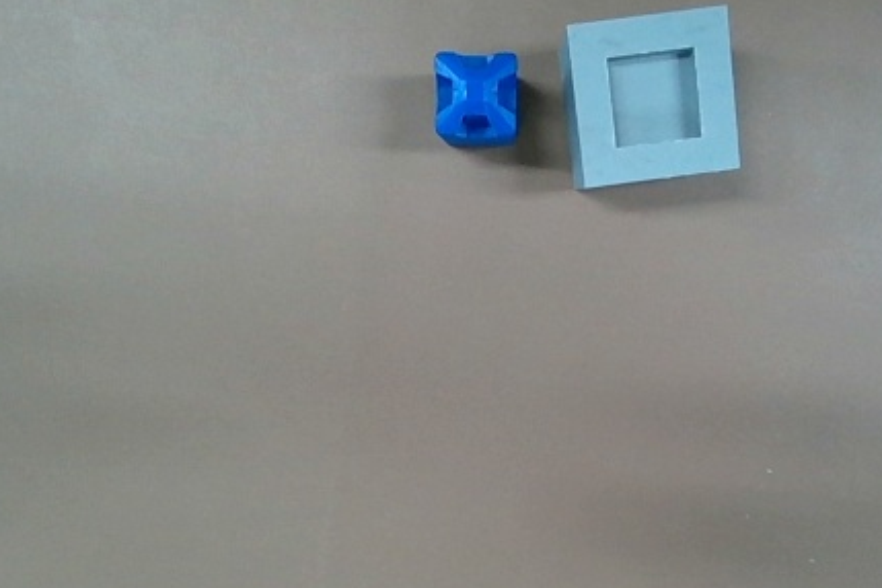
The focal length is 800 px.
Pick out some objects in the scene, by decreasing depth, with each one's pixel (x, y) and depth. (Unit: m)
light blue square box: [650, 97], 0.455 m
blue plastic cube: [475, 95], 0.439 m

